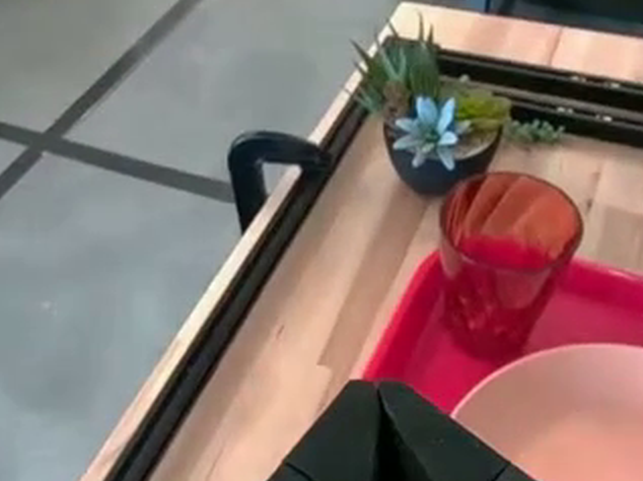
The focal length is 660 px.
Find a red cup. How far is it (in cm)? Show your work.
Pixel: (512, 220)
Edge pixels: (452, 335), (535, 177)
Size in the image = sqrt((535 - 452)**2 + (335 - 177)**2) = 178 px
Real size ~ 12.9 cm
Depth = focal length * real size / size in the image = 660 * 12.9 / 178 = 47.8 cm
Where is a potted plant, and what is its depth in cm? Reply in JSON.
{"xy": [445, 118], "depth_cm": 52.3}
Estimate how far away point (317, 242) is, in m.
0.580
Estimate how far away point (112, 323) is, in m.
1.639
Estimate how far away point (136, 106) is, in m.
2.168
